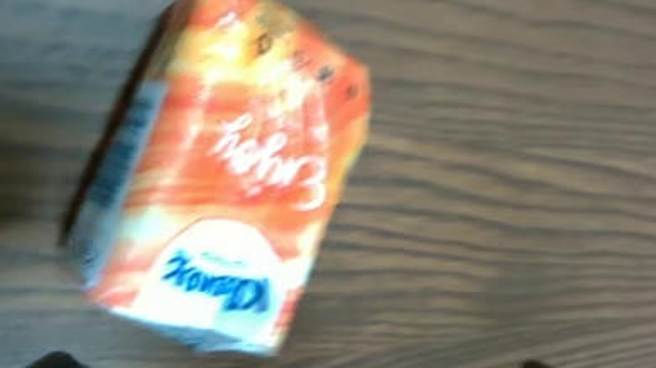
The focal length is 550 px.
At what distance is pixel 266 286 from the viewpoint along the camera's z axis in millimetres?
131

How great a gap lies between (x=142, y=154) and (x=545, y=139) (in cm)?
15.8

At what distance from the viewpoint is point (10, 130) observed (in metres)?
0.120

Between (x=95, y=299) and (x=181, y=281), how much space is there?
1.8 centimetres

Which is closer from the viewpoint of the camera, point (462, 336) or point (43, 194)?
point (43, 194)

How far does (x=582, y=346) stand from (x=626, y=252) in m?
0.047

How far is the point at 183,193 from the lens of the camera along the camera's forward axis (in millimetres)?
117

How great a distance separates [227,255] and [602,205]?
17.9 centimetres

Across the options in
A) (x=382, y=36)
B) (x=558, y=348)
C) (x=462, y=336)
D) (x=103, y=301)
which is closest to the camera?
(x=103, y=301)

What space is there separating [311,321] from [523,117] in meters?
0.108

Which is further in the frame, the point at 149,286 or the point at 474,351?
the point at 474,351

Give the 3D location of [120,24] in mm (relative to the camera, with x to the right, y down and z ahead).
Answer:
(-50, -39, 130)

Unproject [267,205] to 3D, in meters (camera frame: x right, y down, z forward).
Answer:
(-0.014, 0.005, 0.128)

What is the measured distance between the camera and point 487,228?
204mm

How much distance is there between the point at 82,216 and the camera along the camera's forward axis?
0.394 ft

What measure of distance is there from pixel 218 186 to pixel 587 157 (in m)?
0.169

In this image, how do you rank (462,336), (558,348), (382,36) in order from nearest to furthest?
1. (382,36)
2. (462,336)
3. (558,348)

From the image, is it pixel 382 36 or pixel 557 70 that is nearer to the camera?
pixel 382 36

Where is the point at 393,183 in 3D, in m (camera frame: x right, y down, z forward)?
(0.021, 0.000, 0.179)

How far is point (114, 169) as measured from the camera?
0.117m

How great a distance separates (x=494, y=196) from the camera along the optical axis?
203 mm

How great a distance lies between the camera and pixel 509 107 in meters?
0.201

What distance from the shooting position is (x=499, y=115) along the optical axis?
0.654 ft
